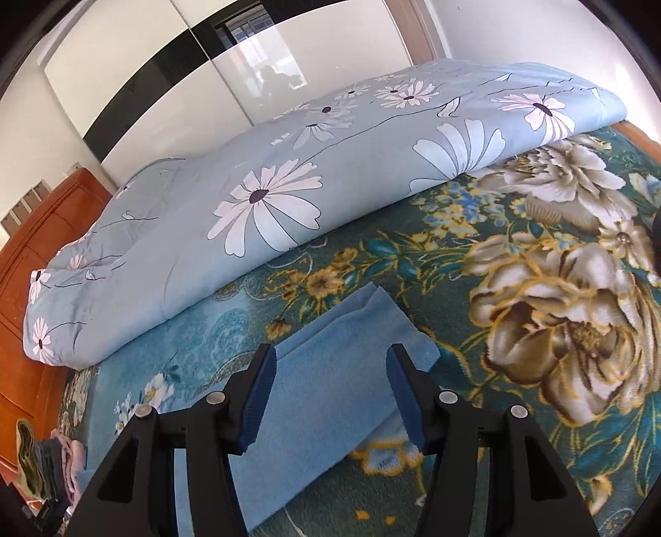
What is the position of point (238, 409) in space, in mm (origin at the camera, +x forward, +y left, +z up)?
(73, 30, -42)

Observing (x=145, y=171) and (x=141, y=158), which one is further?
(x=141, y=158)

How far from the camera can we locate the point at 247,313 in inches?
11.60

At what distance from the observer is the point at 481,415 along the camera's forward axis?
68mm

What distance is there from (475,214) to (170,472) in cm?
30.9

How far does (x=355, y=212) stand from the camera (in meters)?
0.290

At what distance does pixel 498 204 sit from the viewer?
0.227 meters

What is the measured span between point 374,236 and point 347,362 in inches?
5.84

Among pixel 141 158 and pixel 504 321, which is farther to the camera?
pixel 141 158

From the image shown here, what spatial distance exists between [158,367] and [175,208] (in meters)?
0.499

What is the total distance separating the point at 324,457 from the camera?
157 millimetres

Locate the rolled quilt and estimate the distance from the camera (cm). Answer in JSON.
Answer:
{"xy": [289, 198], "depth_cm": 29.5}

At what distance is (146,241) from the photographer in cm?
56.3

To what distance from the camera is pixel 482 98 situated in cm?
28.1

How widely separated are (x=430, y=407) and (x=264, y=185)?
386 mm

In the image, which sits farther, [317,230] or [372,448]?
[317,230]

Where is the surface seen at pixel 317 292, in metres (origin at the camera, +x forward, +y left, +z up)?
(0.264, 0.012, -0.009)

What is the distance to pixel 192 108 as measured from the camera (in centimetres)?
105.7
